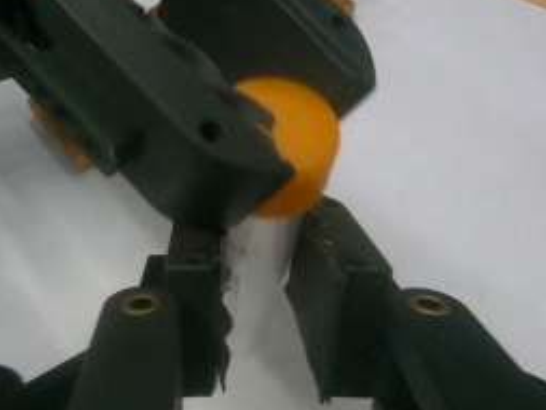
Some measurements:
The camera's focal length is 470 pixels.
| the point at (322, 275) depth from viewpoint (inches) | 3.2 |
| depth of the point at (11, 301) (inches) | 8.7 |
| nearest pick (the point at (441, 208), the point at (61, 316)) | point at (61, 316) |
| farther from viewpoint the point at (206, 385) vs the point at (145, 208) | point at (145, 208) |
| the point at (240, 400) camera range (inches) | 8.0 |
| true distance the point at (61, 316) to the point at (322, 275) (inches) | 7.1 |
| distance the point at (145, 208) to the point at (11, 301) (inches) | 3.3 |
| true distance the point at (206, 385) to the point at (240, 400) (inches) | 5.3 |
